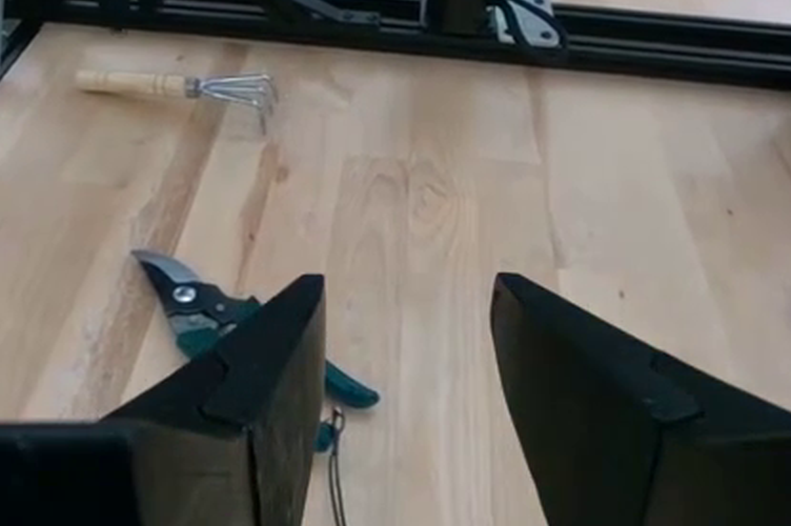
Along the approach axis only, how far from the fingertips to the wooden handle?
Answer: 37.8 cm
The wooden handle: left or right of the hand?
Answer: Left
